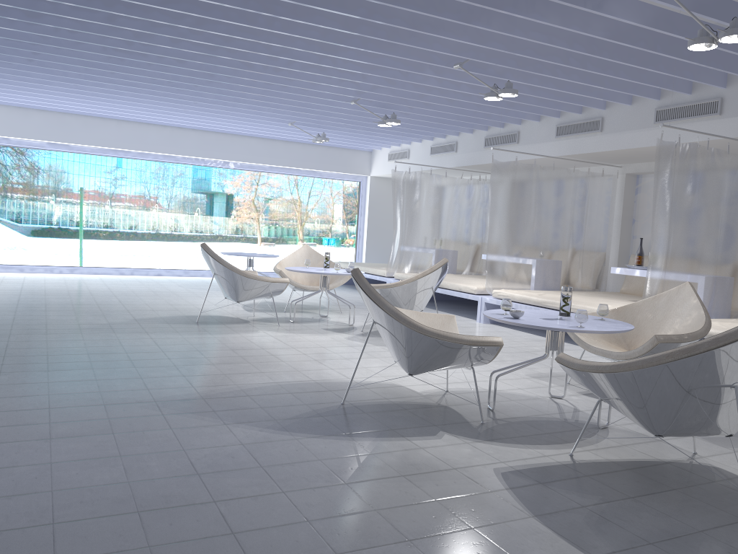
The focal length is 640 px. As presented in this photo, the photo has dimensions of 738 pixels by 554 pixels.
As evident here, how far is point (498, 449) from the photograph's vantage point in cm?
295

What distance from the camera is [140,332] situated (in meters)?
5.32

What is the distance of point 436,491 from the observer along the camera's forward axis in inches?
95.0

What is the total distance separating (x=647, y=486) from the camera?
8.53 feet

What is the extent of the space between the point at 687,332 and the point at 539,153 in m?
4.34

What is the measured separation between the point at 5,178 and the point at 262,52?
7474mm

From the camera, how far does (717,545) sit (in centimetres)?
211

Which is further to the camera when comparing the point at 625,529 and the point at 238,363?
the point at 238,363

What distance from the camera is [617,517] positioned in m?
2.28

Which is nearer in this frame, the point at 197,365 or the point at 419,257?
the point at 197,365

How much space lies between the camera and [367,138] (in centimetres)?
1039

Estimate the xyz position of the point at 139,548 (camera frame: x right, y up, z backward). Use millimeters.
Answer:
(-669, -791, -1862)

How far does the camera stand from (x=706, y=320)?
3.94 m

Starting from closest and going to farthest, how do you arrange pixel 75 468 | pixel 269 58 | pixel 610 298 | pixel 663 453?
pixel 75 468 → pixel 663 453 → pixel 269 58 → pixel 610 298

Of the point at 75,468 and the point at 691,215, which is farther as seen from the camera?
the point at 691,215

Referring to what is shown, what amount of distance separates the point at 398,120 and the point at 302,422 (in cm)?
503

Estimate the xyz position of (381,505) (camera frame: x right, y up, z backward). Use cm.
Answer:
(4, -81, -226)

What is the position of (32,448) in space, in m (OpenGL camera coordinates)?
(-1.37, -0.69, -2.59)

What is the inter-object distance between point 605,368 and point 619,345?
2.03 m

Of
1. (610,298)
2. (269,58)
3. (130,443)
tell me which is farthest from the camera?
(610,298)

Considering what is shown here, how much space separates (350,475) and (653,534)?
110cm

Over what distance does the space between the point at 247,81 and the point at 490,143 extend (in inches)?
139

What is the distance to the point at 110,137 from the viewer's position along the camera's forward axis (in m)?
9.96
